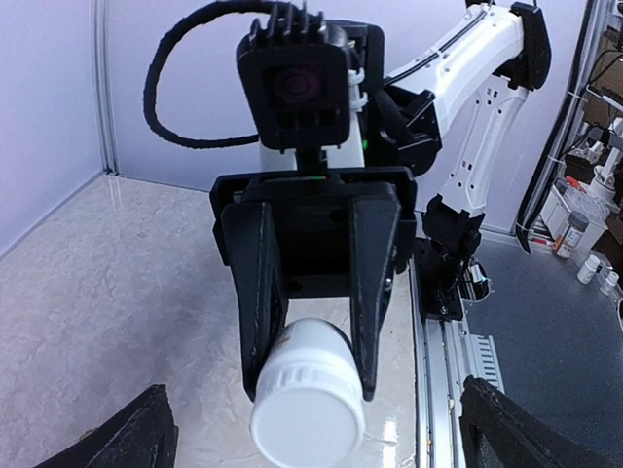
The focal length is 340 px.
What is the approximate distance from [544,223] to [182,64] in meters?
0.964

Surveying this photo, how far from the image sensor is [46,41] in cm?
45.3

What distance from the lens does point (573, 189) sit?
0.676 m

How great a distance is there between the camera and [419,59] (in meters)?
0.269

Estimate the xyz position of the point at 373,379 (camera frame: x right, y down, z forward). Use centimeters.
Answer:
(2.0, 4.9, 10.7)

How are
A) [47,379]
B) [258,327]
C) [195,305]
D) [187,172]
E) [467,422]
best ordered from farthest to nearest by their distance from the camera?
[187,172], [195,305], [47,379], [258,327], [467,422]

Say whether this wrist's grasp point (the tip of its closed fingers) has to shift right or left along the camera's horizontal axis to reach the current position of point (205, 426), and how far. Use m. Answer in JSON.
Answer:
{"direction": "left", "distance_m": 0.115}

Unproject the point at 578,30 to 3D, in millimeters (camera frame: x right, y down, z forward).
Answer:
(522, -399, 447)

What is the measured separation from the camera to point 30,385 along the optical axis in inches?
11.49

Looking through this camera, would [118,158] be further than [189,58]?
Yes

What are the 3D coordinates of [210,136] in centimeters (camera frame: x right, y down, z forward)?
(-22.4, -21.5, 71.2)

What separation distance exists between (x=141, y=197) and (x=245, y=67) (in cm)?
65.0

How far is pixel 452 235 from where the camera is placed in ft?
1.521

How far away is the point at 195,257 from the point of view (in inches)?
20.92

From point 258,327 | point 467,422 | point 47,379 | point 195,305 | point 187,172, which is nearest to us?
point 467,422

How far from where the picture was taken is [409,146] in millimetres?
236

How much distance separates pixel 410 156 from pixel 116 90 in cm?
75.3

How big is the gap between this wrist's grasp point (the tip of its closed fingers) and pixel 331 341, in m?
0.020

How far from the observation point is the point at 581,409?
348 mm

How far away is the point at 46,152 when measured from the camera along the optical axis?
550 mm

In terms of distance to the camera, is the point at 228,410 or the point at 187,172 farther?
the point at 187,172

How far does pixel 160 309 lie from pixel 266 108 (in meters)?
0.405

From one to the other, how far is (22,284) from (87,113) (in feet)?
1.436

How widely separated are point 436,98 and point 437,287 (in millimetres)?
347

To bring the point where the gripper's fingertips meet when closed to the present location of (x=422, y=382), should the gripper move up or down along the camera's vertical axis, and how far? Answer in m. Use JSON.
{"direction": "down", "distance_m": 0.136}

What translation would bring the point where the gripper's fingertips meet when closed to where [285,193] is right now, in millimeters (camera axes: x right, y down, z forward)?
(-13, -69, 57)

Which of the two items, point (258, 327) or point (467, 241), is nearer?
point (258, 327)
